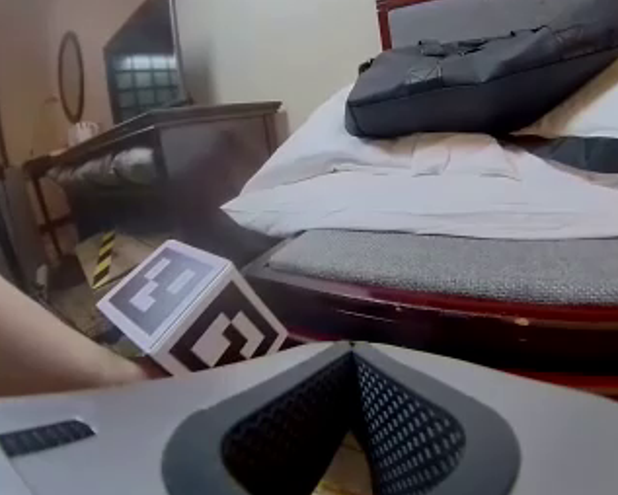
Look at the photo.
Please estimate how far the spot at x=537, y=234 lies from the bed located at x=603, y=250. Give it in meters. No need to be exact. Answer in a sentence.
The distance is about 0.06 metres.

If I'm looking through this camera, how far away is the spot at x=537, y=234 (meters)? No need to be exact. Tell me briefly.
Roughly 0.23 metres.

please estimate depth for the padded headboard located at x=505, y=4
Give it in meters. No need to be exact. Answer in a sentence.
Its depth is about 0.41 metres.

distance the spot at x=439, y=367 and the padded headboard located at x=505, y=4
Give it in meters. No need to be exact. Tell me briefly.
Looks like 0.74 metres.

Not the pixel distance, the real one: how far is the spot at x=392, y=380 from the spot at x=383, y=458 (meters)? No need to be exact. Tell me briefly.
Looks like 0.03 metres.

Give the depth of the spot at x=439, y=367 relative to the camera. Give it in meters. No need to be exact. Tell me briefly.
0.09 metres.

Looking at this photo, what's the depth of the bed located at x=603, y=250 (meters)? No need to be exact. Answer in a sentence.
It's about 0.19 metres away.

